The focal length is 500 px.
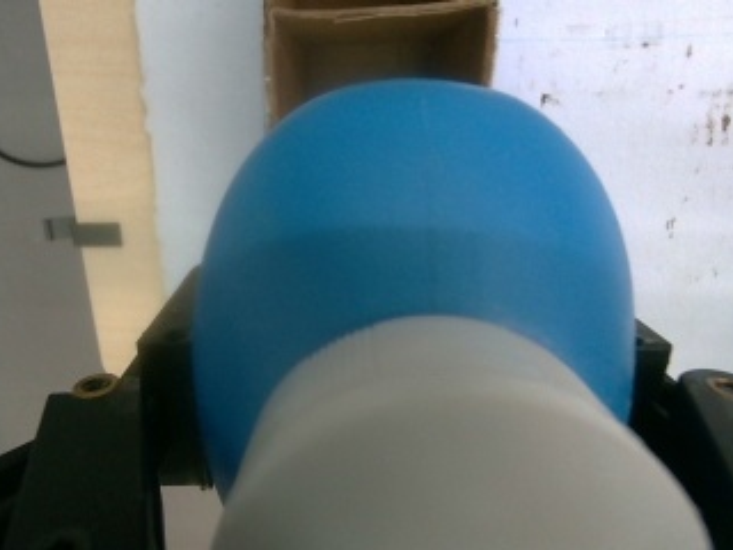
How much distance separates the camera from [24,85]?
94.8cm

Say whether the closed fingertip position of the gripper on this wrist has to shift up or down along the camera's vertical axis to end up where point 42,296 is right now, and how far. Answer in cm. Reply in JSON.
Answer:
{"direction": "down", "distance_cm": 4.5}

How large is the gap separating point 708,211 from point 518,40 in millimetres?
204

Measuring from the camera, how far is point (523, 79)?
37.6cm

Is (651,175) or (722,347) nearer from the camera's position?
(651,175)

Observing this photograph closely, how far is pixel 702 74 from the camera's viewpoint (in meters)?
0.379

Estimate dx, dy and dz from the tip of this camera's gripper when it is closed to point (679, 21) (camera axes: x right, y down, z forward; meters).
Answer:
(0.219, -0.187, 0.254)

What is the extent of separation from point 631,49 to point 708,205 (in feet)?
0.452

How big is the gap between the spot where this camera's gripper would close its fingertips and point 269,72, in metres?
0.149

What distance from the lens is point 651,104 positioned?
38.4 cm

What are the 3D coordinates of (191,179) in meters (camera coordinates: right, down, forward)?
(-0.147, -0.079, 0.405)

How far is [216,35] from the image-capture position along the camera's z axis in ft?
1.211

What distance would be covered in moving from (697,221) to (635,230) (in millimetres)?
47

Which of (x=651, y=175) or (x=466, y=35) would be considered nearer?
(x=466, y=35)

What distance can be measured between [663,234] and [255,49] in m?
0.353

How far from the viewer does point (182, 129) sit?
0.391 m

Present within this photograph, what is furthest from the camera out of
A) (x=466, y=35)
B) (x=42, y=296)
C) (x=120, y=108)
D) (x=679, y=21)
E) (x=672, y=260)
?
(x=42, y=296)

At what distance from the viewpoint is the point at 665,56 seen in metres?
0.375

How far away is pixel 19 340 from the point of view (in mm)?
1152

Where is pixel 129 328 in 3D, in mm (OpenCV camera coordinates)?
(-227, 51, 458)

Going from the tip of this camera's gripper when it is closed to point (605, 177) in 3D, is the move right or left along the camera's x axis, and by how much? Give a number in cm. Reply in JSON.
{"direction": "right", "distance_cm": 18.4}

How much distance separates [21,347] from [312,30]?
4.116 feet

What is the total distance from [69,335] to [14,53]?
0.622 metres

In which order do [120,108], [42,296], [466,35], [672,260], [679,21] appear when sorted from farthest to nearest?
[42,296]
[672,260]
[120,108]
[679,21]
[466,35]

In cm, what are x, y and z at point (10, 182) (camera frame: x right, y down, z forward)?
(-80.5, -21.0, 105.6)

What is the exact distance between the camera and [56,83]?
0.392 meters

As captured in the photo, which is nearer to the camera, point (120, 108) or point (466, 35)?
point (466, 35)
